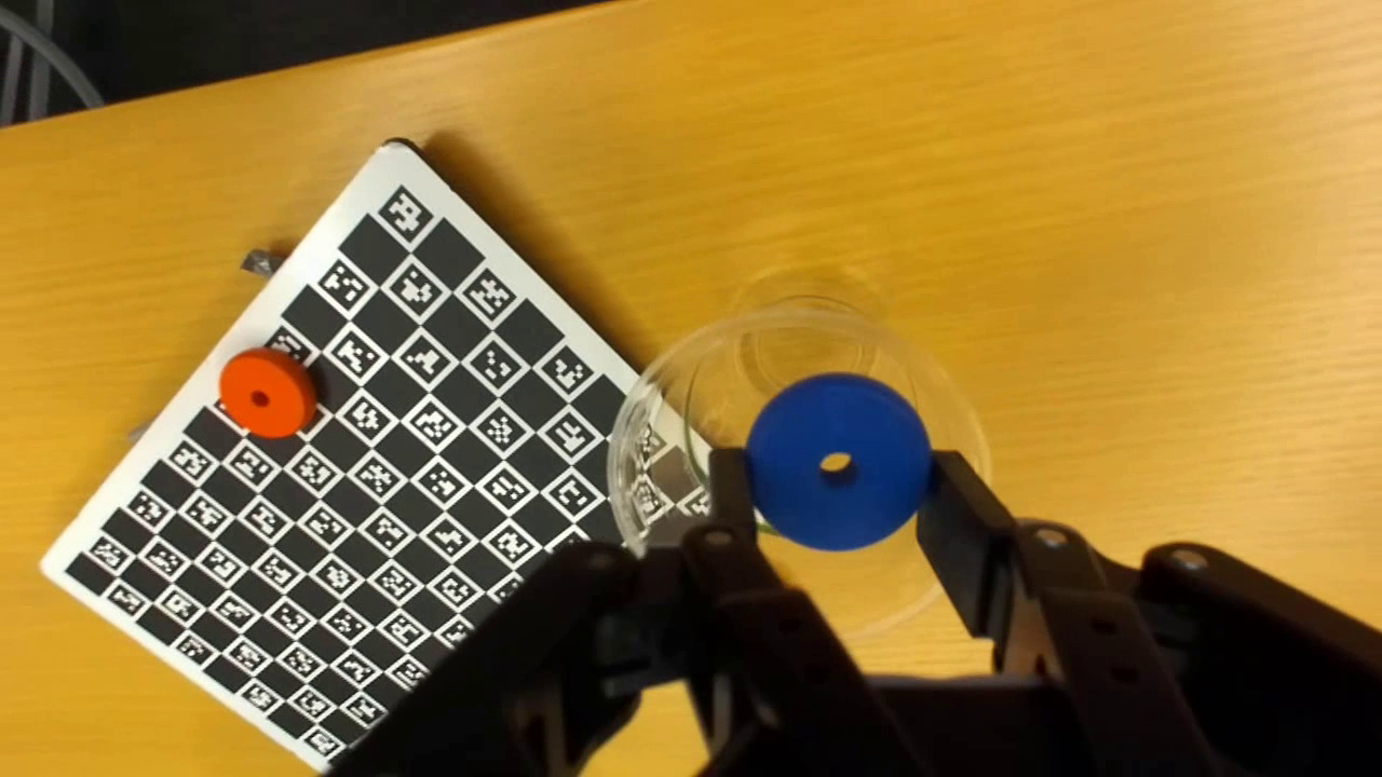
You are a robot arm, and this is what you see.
Prompt: Starting from the middle of the photo, should the arm slide left or right to touch the orange disc near x=266, y=384?
Response: Left

Prompt: Which way, left or right in the camera's view, would the orange disc near x=266, y=384 move if kicked on the side turned toward the blue disc near x=837, y=508?
Response: Left

Prompt: Where would you grab the checkered board near x=299, y=559, its right or left side, to pull it in toward the middle of the image?
Response: Right

Prompt: Starting at the camera, which would the arm touch after the shorter straight move, the orange disc near x=266, y=384 or the blue disc near x=837, y=508?
Response: The blue disc

Prompt: Assuming the orange disc near x=266, y=384 and the blue disc near x=837, y=508 were identical in real size, which would cover more pixels, the blue disc near x=837, y=508 or the orange disc near x=266, y=384?
Response: The blue disc

